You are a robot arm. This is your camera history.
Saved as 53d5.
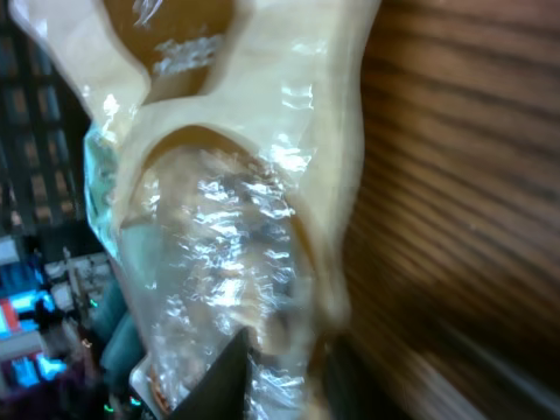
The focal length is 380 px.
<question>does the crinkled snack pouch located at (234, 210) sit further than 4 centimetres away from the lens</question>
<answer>Yes</answer>
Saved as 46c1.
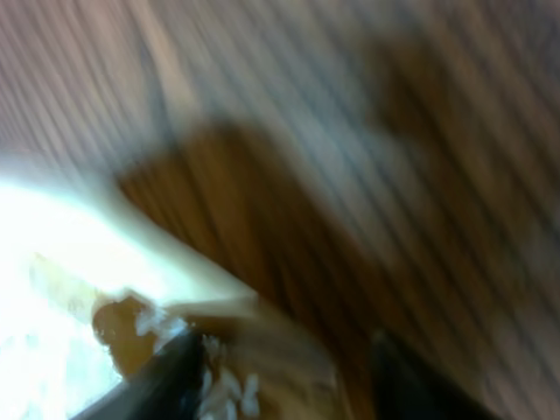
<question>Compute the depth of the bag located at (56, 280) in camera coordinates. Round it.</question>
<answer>Roughly 12 centimetres</answer>
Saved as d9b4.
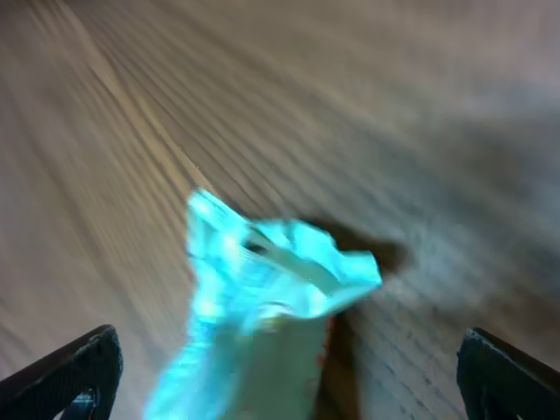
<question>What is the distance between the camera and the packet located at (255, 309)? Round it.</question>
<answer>Roughly 12 centimetres</answer>
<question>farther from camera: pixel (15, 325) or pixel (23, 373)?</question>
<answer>Pixel (15, 325)</answer>
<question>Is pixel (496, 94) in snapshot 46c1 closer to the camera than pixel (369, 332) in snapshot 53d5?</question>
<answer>Yes</answer>
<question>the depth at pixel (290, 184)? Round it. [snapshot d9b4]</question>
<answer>Roughly 15 centimetres</answer>
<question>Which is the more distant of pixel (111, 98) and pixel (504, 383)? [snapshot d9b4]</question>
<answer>Pixel (111, 98)</answer>
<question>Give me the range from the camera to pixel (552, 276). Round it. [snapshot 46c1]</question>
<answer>Roughly 9 centimetres</answer>
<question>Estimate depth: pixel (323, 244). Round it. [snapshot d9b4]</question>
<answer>Roughly 12 centimetres</answer>
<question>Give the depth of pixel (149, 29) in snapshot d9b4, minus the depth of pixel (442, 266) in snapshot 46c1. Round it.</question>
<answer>10 centimetres</answer>
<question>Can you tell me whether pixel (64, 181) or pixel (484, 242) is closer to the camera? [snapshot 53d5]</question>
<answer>Pixel (484, 242)</answer>
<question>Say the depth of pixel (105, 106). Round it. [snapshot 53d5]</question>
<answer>Roughly 15 centimetres</answer>
